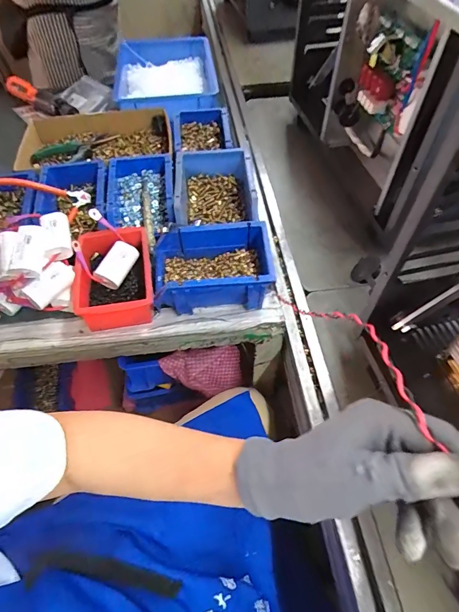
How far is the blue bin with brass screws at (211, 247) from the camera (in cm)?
51.7
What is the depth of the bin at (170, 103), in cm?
85.5
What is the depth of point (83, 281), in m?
0.501
